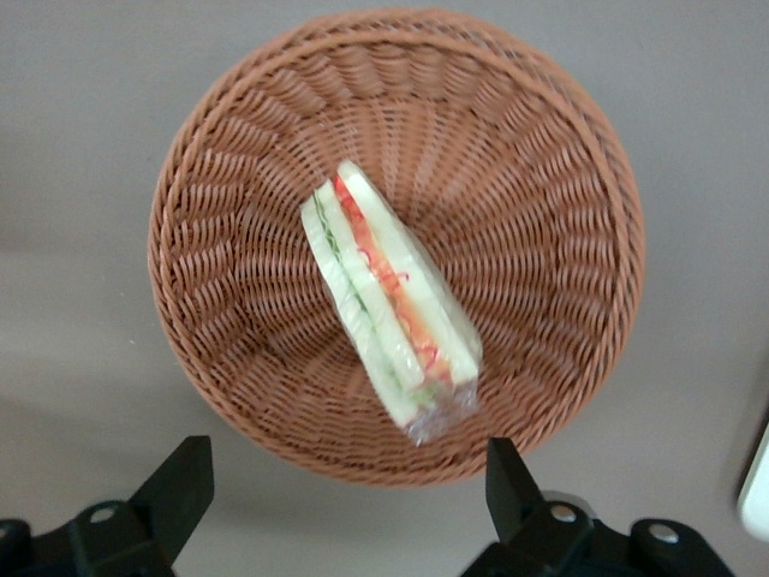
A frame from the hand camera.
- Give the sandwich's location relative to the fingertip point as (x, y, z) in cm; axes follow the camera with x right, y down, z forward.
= (1.2, -4.9, 7.1)
